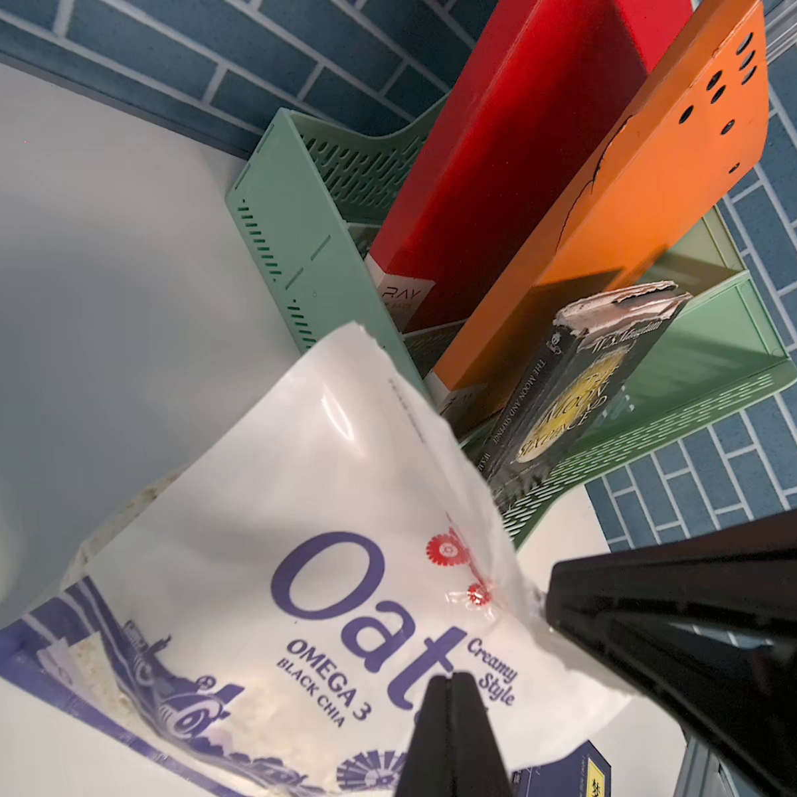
For the jaws to reach the black book, they need to travel 8.4 cm to the right, 2.2 cm up and 17.6 cm forward.
From the end effector fingertips to the white printed pouch it is 5.0 cm.
Measured left/right from the fingertips, the green rack at (715, 360) sits 25.1 cm to the right.
The gripper's remaining advance to be level with the green rack at (715, 360) is 34.1 cm.
